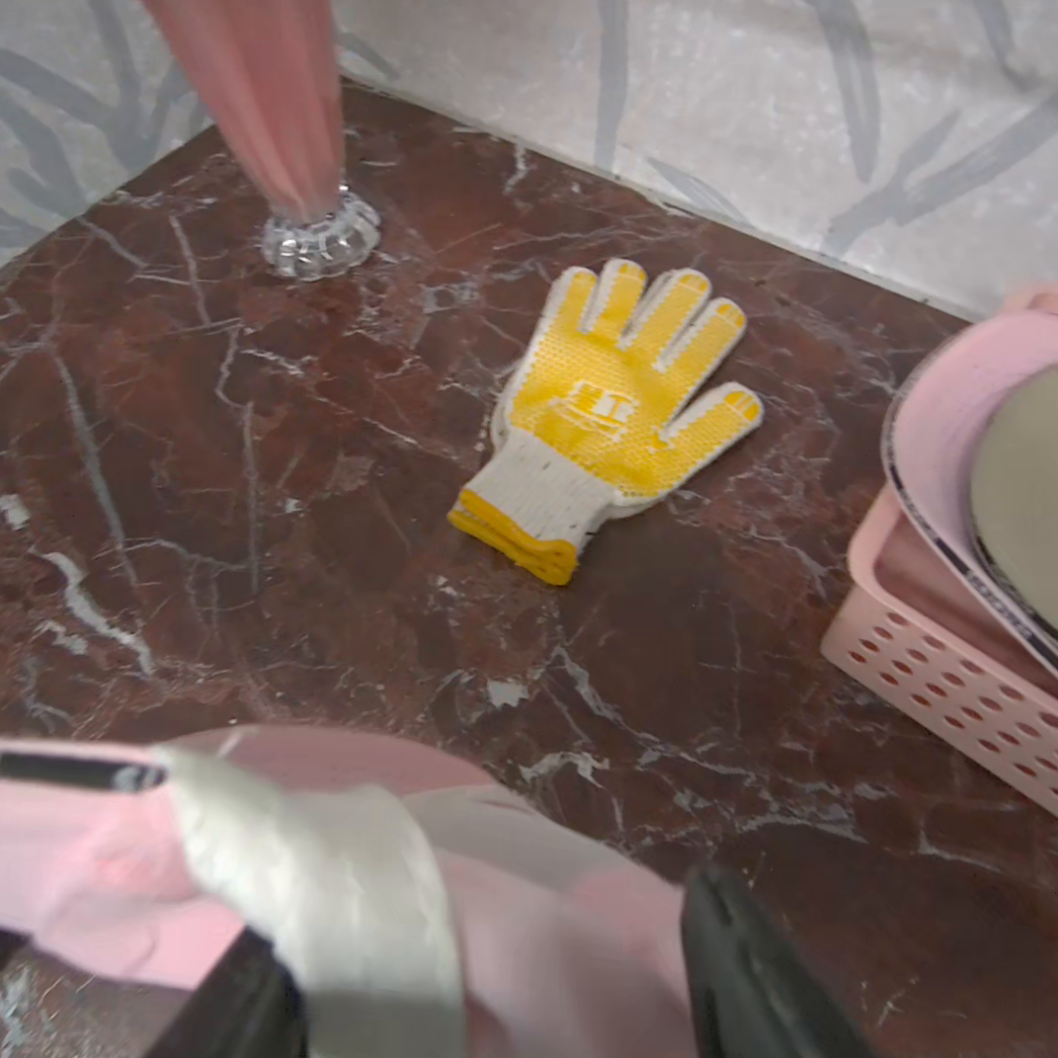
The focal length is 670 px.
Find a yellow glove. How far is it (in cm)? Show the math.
Location: (599, 442)
Edges: (512, 374), (703, 465)
Size in the image = sqrt((703 - 512)^2 + (465 - 374)^2) = 212 px
Real size ≈ 13.2 cm
Depth = focal length * real size / size in the image = 670 * 13.2 / 212 = 41.7 cm
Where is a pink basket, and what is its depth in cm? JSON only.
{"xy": [915, 639], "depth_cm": 27.4}
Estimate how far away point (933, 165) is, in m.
0.430
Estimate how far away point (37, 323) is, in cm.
51.3
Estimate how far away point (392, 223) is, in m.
0.541
